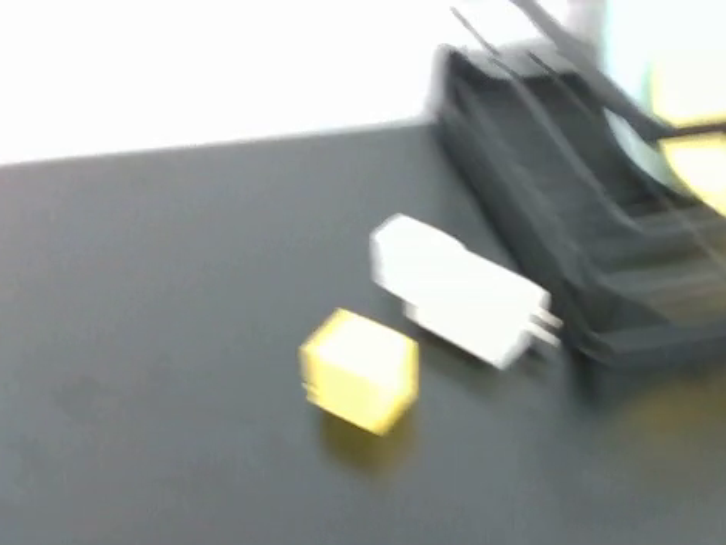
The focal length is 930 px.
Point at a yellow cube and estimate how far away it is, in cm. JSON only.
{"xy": [359, 363], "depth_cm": 44.7}
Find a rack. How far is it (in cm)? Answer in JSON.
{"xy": [657, 281], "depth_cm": 52.5}
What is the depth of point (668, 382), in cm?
48.7
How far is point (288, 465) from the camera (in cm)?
44.1
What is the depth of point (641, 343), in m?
0.496
